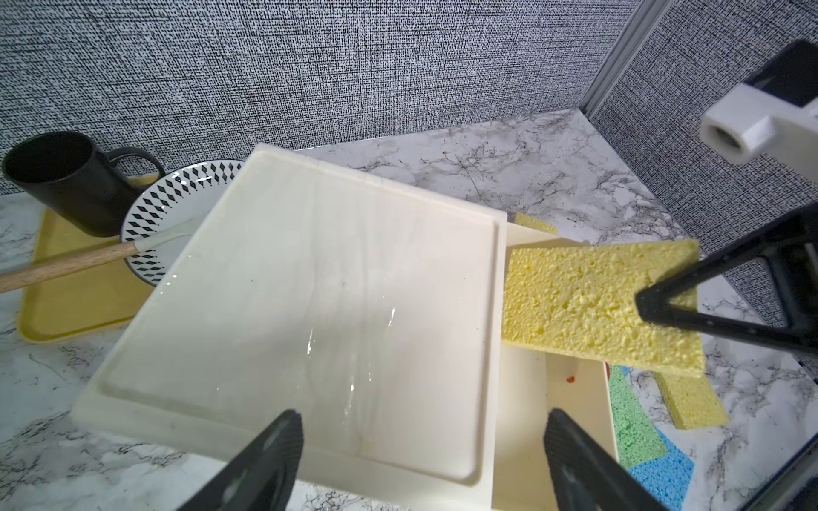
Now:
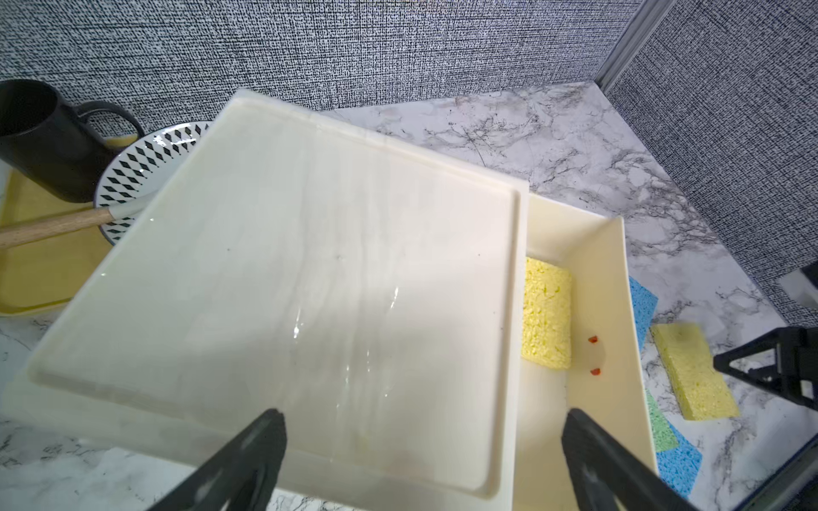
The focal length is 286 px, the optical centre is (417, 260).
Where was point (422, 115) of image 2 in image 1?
[418, 146]
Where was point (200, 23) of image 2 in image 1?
[218, 75]
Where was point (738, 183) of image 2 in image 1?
[718, 200]
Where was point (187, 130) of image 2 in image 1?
[203, 168]
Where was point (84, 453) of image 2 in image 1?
[107, 471]
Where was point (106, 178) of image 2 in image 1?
[131, 214]
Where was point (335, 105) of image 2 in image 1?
[337, 139]
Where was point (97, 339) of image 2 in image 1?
[149, 358]
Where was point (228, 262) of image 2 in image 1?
[252, 292]
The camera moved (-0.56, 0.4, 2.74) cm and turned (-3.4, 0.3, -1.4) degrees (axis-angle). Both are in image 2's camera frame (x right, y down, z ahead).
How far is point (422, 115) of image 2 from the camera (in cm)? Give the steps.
In image 1: (418, 146)
Lens distortion: small, but non-square pixels can throw off triangulation
Depth ≈ 51.3 cm
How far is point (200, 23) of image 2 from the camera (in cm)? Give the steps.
In image 1: (218, 75)
Lens distortion: small, but non-square pixels can throw off triangulation
Depth ≈ 36.0 cm
